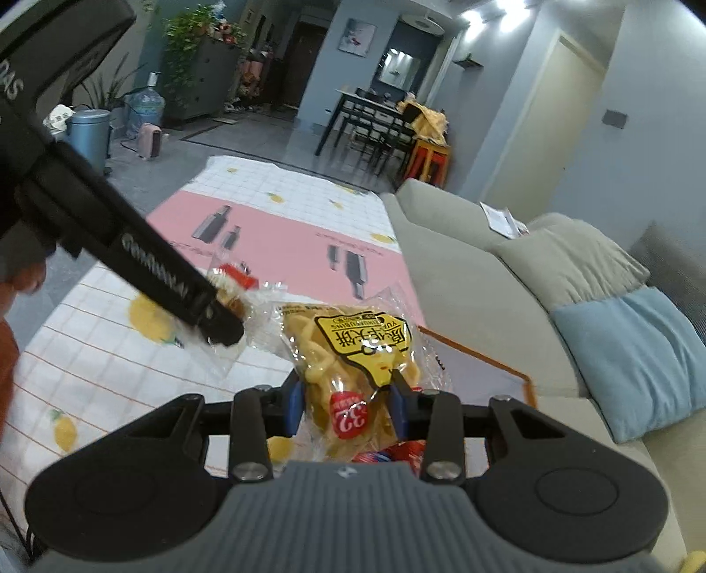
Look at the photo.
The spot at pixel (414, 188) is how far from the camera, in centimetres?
Around 120.9 cm.
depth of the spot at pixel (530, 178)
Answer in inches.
Around 94.3 in.
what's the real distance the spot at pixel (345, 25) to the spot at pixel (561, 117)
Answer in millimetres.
Around 3446 mm.
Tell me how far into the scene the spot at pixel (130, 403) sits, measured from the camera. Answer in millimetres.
Around 282 mm.
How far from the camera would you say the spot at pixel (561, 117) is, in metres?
Around 2.011 m.
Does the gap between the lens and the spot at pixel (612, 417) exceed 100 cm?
No.
